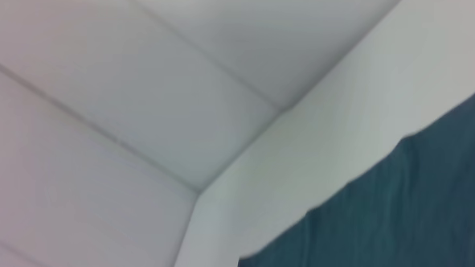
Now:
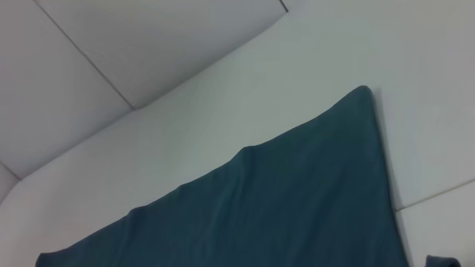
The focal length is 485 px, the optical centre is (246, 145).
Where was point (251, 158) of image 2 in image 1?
[412, 147]
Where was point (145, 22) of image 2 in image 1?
[276, 31]
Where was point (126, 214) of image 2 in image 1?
[304, 215]
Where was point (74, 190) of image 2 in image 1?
[250, 196]
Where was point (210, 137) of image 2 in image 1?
[365, 130]
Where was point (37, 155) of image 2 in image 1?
[210, 169]
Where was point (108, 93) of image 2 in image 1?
[258, 103]
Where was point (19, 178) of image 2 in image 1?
[199, 191]
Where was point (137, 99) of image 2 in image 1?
[284, 101]
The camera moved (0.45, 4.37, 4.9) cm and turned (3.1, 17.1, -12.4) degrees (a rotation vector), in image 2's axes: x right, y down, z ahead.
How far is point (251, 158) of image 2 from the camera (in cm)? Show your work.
In image 1: (412, 147)
Lens distortion: small
Corrected for the turn = (412, 147) rotated by (-3.1, -17.1, 12.4) degrees = (256, 191)
Disparity in y = 191 - 158 = 33 px
Pixels from centre = 191 - 145 = 46 px
Depth = (focal length · move down - pixels from centre · move ahead) / disparity = (485 · 4.37 - 46 · 4.9) / 33 = (2119.45 - 225.4) / 33 = 1894.05 / 33 = 57.4 cm
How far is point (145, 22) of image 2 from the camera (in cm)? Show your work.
In image 1: (276, 31)
Lens distortion: small
Corrected for the turn = (276, 31) rotated by (-3.1, -17.1, 12.4) degrees = (152, 50)
Disparity in y = 50 - 22 = 28 px
Pixels from centre = 50 - 145 = -95 px
Depth = (focal length · move down - pixels from centre · move ahead) / disparity = (485 · 4.37 - (-95) · 4.9) / 28 = (2119.45 - (-465.5)) / 28 = 2584.95 / 28 = 92.3 cm
